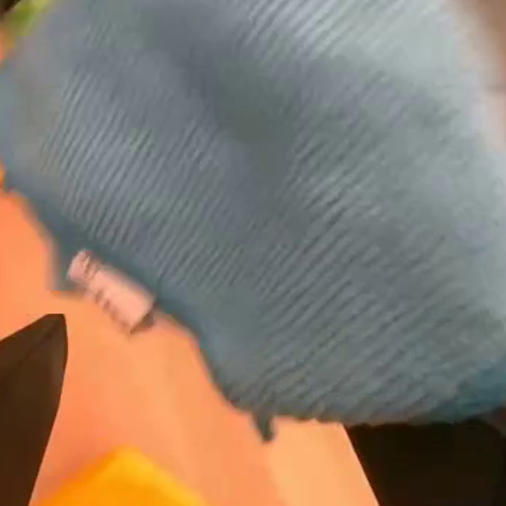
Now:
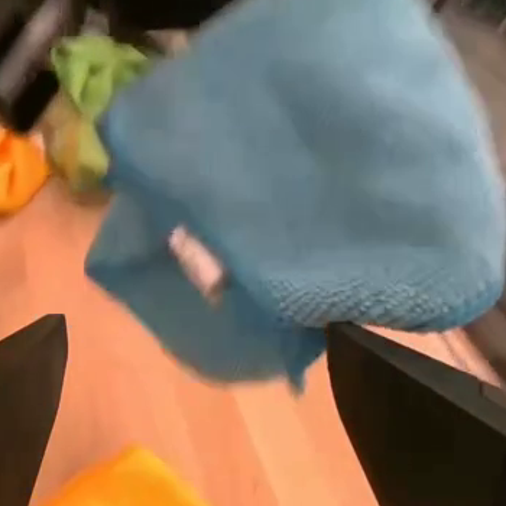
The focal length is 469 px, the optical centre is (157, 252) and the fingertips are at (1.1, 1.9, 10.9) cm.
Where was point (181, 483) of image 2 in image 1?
[177, 484]
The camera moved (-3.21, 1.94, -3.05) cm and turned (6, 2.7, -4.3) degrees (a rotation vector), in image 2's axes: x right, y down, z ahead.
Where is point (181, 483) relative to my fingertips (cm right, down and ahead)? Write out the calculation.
Same point in image 1: (177, 484)
Lens distortion: small
Corrected for the turn = (177, 484) rotated by (-6, -2.7, 4.3) degrees = (135, 549)
Shift in y = 549 − 483 = 66 px
Pixels from centre = 549 − 252 = 297 px
Depth = (focal length × move down − pixels from centre × move ahead) / shift = (469 × 1.94 − 297 × (-3.05)) / 66 = (909.86 − (-905.85)) / 66 = 1815.71 / 66 = 27.5 cm
Right of the camera = (x − centre x) × depth / focal length = (181 − 157) × 27.5 / 469 = 1.4 cm
Down from the camera = (y − centre y) × depth / focal length = (483 − 252) × 27.5 / 469 = 13.5 cm
From the fingertips = (right, down, depth) − fingertips = (1.4, 13.5, 27.5) − (1.1, 1.9, 10.9) = (0.3, 11.6, 16.6) cm
Between the fingers? no
